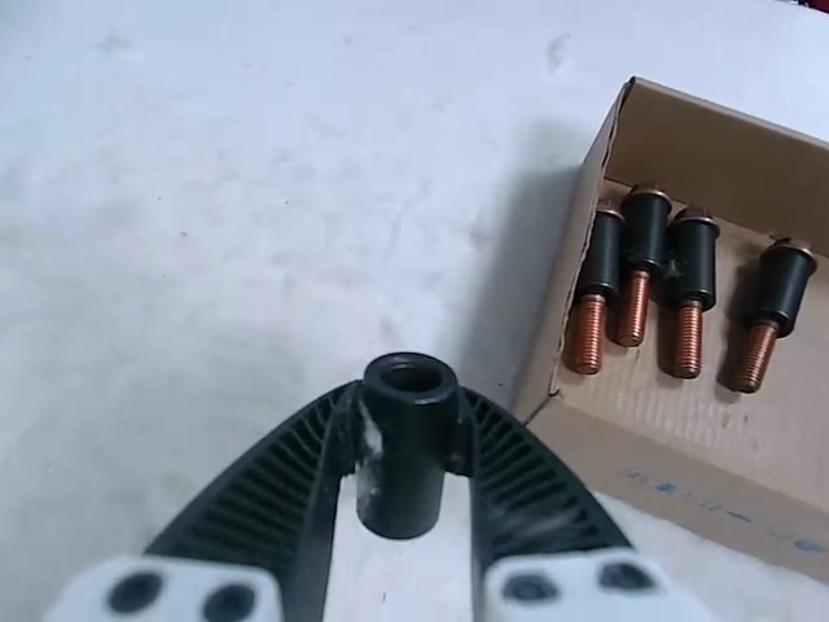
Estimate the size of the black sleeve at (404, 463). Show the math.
True span ≈ 4.1 cm
Endpoints: (398, 540), (415, 353)
Span in pixels = √((415 − 398)² + (540 − 353)²) = 188 px
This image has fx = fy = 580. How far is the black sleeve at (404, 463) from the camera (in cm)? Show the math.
Depth = focal length × true span ÷ span in pixels = 580 × 4.1 ÷ 188 = 12.6 cm
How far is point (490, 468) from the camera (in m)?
0.103
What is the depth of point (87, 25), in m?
0.277
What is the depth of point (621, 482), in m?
0.188
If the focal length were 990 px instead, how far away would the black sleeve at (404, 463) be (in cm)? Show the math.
Depth = focal length × true span ÷ span in pixels = 990 × 4.1 ÷ 188 = 21.6 cm
